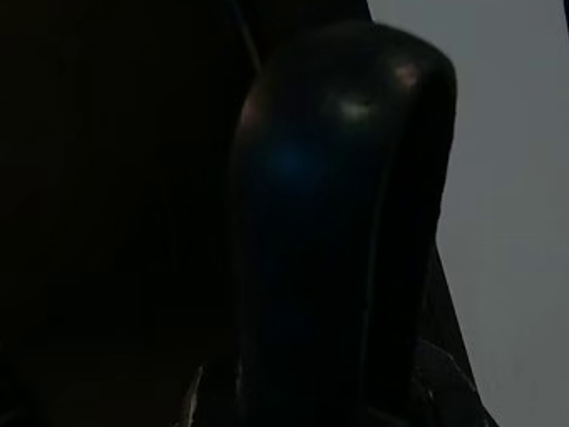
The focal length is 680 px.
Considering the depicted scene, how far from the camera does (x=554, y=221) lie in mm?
833

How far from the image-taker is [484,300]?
77.0 cm

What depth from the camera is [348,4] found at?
632mm

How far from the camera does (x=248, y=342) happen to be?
6.7 cm

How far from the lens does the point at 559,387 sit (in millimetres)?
874

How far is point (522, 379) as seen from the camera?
82.7 centimetres

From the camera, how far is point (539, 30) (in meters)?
0.778

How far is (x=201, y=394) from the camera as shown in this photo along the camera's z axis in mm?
78
